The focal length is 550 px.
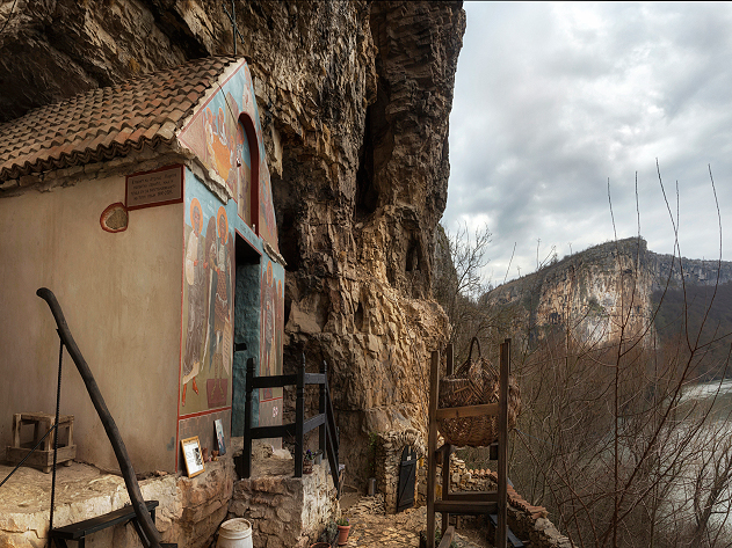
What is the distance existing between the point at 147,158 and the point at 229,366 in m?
2.58

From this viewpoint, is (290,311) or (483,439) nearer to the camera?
(483,439)

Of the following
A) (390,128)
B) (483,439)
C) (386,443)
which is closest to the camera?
(483,439)

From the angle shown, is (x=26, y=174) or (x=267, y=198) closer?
(x=26, y=174)

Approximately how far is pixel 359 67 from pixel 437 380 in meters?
11.6

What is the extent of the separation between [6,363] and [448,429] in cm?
457

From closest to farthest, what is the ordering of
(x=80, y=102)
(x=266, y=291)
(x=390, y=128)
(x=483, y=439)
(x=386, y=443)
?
1. (x=483, y=439)
2. (x=80, y=102)
3. (x=266, y=291)
4. (x=386, y=443)
5. (x=390, y=128)

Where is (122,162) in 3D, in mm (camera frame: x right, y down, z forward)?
(-2474, -1135, 5275)

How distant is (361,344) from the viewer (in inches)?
542

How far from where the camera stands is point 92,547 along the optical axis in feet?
12.2

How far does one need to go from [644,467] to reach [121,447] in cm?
796

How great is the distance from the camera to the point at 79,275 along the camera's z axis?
5.29m

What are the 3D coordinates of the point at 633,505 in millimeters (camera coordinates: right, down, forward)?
(2269, 2022, 5318)

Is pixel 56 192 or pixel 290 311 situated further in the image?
pixel 290 311

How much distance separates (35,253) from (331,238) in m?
9.16

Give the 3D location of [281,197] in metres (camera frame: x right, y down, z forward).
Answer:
(-2.21, -1.96, 13.96)

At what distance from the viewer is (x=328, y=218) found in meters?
14.4

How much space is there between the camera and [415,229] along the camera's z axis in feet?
57.6

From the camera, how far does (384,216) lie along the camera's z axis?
55.4ft

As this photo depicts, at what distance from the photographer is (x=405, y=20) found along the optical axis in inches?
711

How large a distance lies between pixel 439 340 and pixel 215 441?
11542 millimetres

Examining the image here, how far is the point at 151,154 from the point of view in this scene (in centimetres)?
518

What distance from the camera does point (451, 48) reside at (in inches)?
750
